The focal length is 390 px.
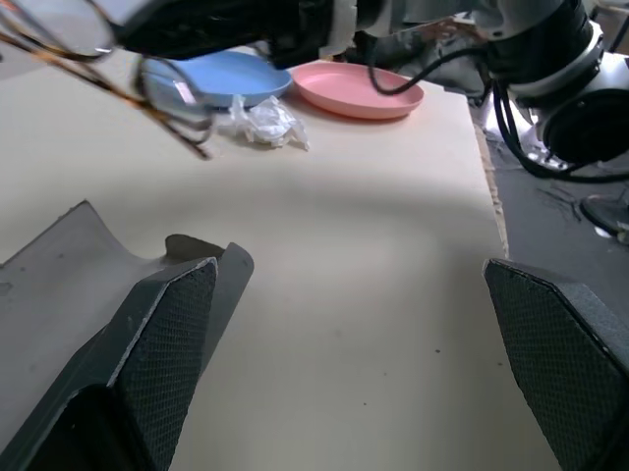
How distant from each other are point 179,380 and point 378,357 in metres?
0.171

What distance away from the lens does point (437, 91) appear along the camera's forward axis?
0.678 m

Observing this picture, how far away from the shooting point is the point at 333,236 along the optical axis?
0.312 m

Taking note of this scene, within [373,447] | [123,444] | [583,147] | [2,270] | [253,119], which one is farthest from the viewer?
[253,119]

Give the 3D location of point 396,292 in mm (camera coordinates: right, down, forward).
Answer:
(55, 39, 273)

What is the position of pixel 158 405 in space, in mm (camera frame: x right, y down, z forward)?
(-27, 29, 66)

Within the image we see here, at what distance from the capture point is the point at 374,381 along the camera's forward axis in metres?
0.215

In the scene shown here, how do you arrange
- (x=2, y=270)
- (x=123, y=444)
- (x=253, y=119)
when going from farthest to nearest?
(x=253, y=119) > (x=2, y=270) > (x=123, y=444)

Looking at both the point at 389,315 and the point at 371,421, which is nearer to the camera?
the point at 371,421

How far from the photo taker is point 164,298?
2.82 inches

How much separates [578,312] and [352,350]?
173 mm

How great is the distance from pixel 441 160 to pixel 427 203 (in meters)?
0.109

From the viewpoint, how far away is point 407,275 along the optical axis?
0.289 m

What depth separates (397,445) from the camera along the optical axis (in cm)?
18.9

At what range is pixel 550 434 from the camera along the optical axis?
73 millimetres

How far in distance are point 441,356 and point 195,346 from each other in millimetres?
187

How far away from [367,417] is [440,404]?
42mm

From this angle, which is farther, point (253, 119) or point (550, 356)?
point (253, 119)

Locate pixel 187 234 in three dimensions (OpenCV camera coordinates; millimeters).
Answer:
(-96, -2, 288)

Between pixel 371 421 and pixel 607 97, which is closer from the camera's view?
pixel 371 421

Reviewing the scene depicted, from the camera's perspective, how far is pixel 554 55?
266 millimetres

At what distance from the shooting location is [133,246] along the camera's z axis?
0.269 metres

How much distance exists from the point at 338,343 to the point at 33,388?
15.7 centimetres
